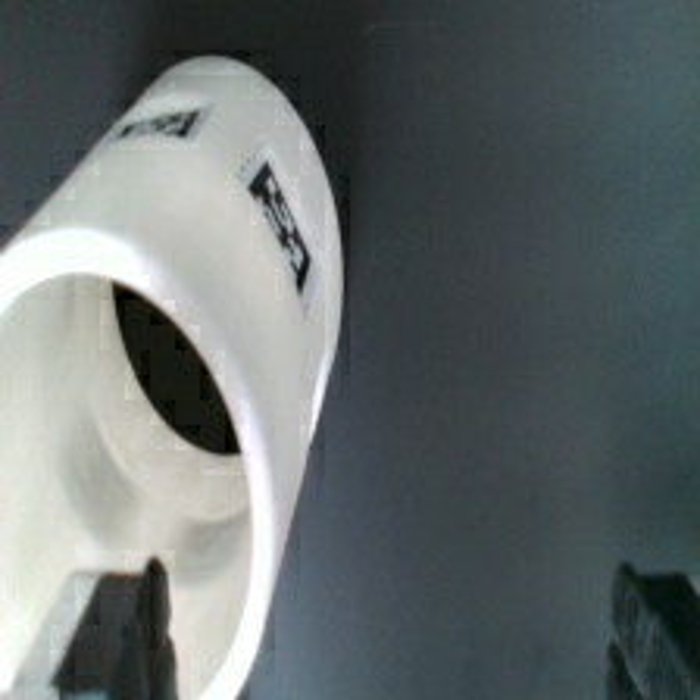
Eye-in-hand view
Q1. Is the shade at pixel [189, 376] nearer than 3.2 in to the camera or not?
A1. No

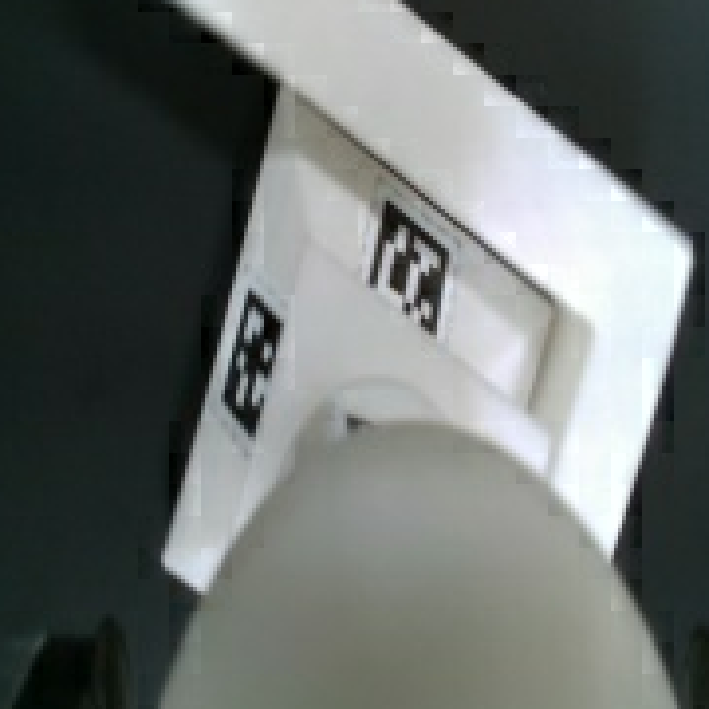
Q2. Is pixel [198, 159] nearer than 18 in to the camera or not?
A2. Yes

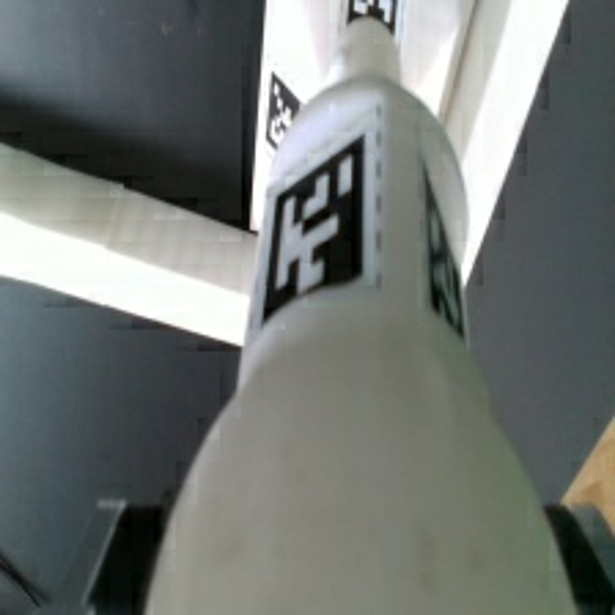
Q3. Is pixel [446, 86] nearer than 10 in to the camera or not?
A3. Yes

